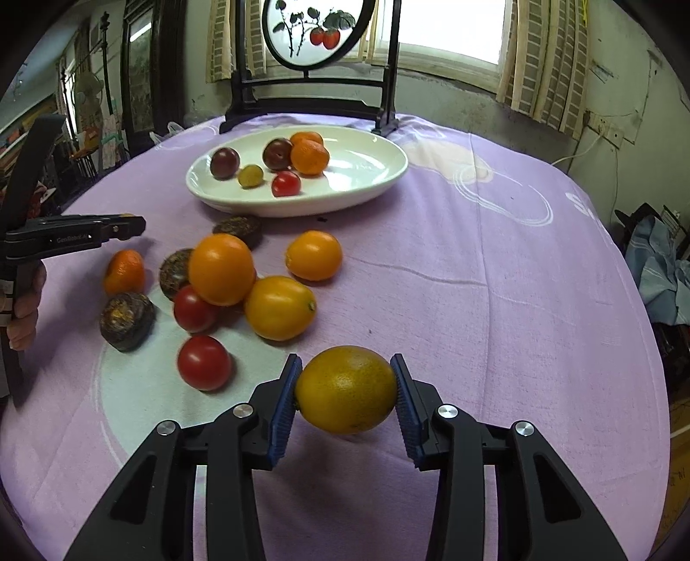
Q: Has pixel [279, 386] got more than 0.041 m of space between it and the camera?
1) Yes
2) No
A: 1
Q: Guess how far pixel [284, 502] is from the lens.
1) 0.095 m
2) 0.196 m
A: 1
Q: What's the distance to pixel [227, 348] from the camera position?
1) 0.052 m
2) 0.030 m
3) 0.149 m
4) 0.087 m
A: 3
Q: Please estimate how far pixel [227, 348] lies from pixel [355, 110].
1) 0.925 m
2) 0.471 m
A: 2
Q: Check whether the distance from the camera to pixel [321, 365] exceeds 0.04 m.
1) No
2) Yes
A: 2
Q: For this image, determine the depth of pixel [337, 457].
1) 0.112 m
2) 0.029 m
3) 0.057 m
4) 0.219 m
A: 1
Q: Quick one: depth of pixel [126, 312]?
1) 0.133 m
2) 0.187 m
3) 0.094 m
4) 0.067 m
A: 1
